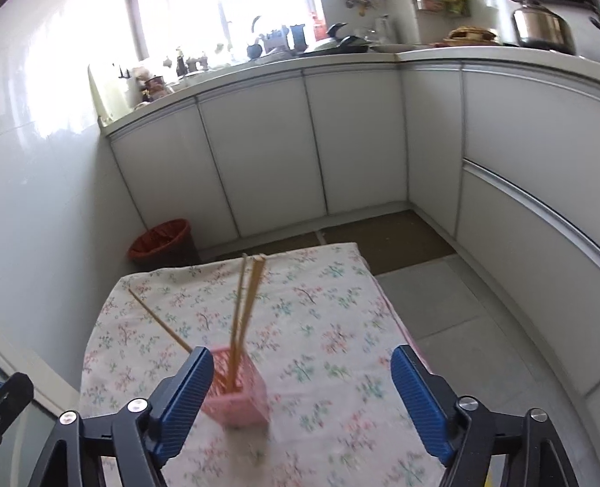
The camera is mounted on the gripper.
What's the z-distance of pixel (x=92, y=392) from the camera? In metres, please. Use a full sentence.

Pixel (x=92, y=392) is at a depth of 0.346m.

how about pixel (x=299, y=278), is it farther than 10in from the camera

yes

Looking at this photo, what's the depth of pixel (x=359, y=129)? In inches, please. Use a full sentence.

Looking through the camera, pixel (x=359, y=129) is about 40.1in away.

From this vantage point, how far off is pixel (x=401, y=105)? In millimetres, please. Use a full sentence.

Pixel (x=401, y=105) has a depth from the camera of 977mm.

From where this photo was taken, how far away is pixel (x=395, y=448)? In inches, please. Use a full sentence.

Pixel (x=395, y=448) appears at a camera distance of 9.4in.

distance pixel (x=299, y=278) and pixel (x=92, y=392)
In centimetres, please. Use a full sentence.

The 3D distance between pixel (x=299, y=278) and pixel (x=92, y=392) comes to 48.4cm.

